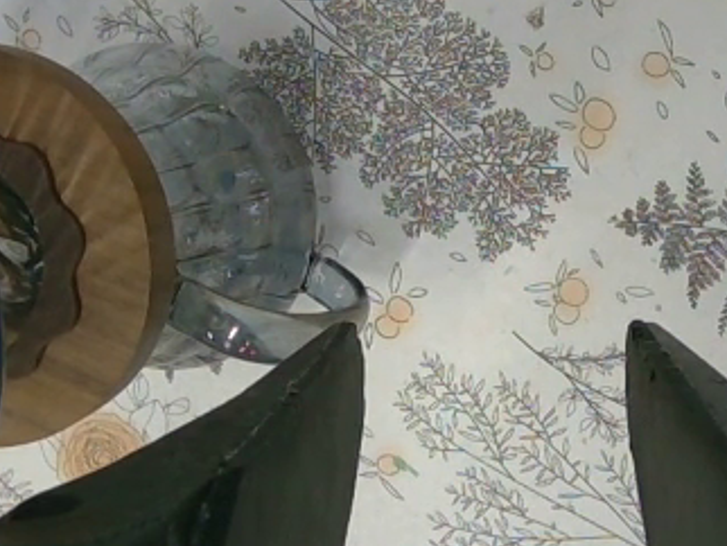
**Question:** Checking: how far is the point at 299,321 from my camera right now? Tell me briefly.
**Answer:** Roughly 241 mm from the viewpoint.

**Question:** Checking: how far is the point at 66,224 from my camera right now? Tell me briefly.
**Answer:** Roughly 218 mm from the viewpoint.

**Question:** Checking: how far is the point at 233,540 from my camera right now? Tell me briefly.
**Answer:** Roughly 84 mm from the viewpoint.

**Question:** Checking: how far is the point at 41,298 from my camera right now? Tell me briefly.
**Answer:** Roughly 224 mm from the viewpoint.

**Question:** Checking: how far is the point at 655,122 from my camera right now? Tell me briefly.
**Answer:** Roughly 274 mm from the viewpoint.

**Question:** Checking: how far is the point at 646,271 from my camera right now? Tell me briefly.
**Answer:** Roughly 285 mm from the viewpoint.

